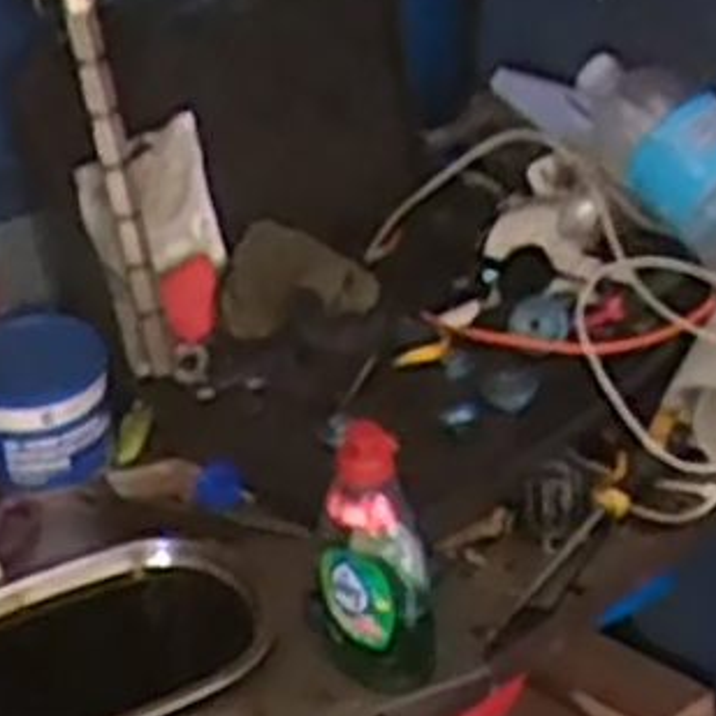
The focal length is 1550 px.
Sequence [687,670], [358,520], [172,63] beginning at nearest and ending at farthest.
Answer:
[358,520] < [172,63] < [687,670]

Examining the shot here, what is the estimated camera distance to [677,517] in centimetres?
102.0

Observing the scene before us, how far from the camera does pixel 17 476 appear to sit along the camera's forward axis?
1.04 metres

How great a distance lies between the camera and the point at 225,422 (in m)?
1.08

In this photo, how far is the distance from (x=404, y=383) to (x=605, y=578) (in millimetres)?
186

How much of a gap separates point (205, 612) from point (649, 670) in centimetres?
47.4

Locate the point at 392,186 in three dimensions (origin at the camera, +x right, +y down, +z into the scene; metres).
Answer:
(0.029, -0.144, 1.316)

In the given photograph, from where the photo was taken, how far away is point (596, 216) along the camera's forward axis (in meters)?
1.16

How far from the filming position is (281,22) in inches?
45.66

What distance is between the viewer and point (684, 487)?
3.424 feet

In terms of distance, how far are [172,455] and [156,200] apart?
18.2 centimetres

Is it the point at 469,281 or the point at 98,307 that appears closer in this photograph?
the point at 98,307

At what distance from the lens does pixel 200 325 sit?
113.3cm

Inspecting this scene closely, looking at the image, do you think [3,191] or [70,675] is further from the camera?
[70,675]

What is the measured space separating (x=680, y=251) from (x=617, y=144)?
117 mm

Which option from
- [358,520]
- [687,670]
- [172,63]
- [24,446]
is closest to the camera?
[358,520]

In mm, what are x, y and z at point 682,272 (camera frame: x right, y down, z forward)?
(227, -60, 1114)

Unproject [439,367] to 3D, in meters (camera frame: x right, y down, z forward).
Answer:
(0.054, 0.006, 1.058)

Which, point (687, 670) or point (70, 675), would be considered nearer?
point (70, 675)

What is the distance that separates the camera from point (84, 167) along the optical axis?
1013mm

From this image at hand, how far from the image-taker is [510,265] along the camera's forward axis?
46.21 inches

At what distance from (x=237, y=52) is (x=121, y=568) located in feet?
1.41

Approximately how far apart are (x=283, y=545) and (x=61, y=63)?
0.34 metres
